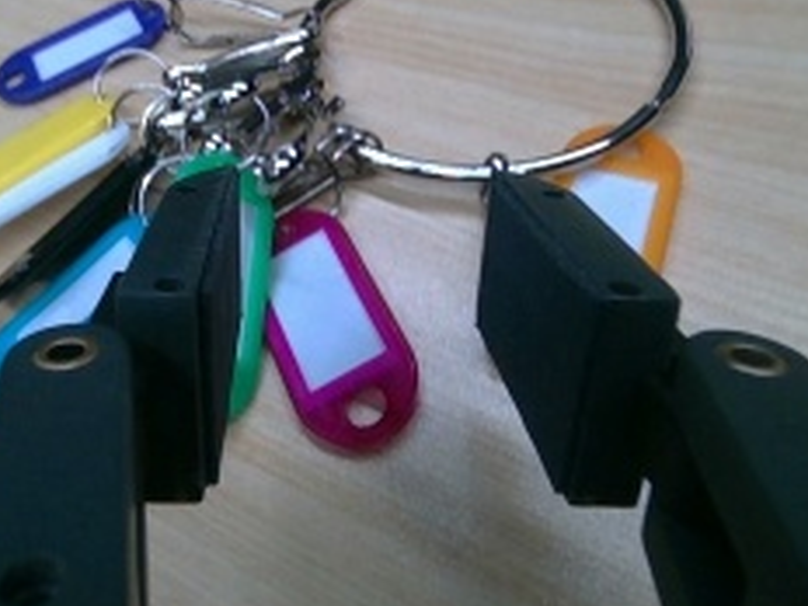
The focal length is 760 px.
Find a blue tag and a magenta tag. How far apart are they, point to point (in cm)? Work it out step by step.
Blue tag: at (60, 60), depth ≈ 19.2 cm
Magenta tag: at (336, 339), depth ≈ 13.1 cm
Difference in the image plane ≈ 9.0 cm
Depth difference = 19.2 - 13.1 = 6.1 cm
Straight-line distance = √(difference in the image plane² + depth difference²) = √(9.0² + 6.1²) = 10.9 cm
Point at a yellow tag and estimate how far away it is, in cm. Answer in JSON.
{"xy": [22, 154], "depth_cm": 16.7}
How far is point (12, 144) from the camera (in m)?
0.174
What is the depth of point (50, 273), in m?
0.154
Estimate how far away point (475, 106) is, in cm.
16.3
